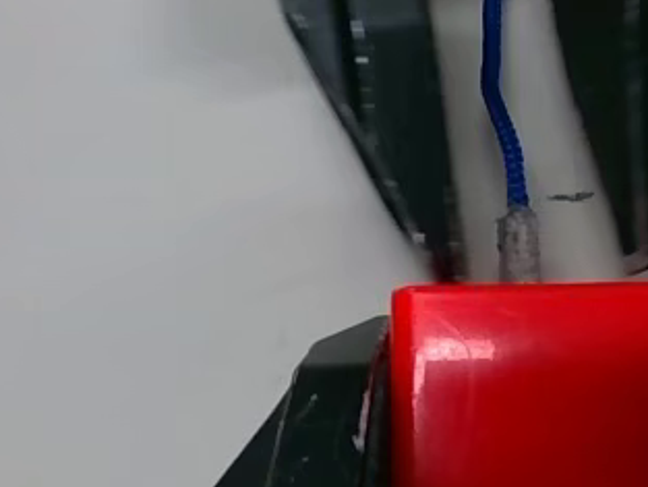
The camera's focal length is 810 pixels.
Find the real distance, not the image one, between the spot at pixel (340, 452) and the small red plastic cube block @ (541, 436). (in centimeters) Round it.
Somewhere around 2 cm.

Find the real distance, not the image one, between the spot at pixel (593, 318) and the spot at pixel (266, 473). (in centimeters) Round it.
Somewhere around 4 cm.

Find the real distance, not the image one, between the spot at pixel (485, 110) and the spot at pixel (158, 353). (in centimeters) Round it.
Somewhere around 6 cm.

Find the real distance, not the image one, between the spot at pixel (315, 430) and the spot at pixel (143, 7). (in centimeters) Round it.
Somewhere around 9 cm.

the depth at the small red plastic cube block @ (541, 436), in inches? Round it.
The camera is 3 in from the small red plastic cube block @ (541, 436).

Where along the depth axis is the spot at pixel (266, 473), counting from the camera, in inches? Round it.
About 3 in.

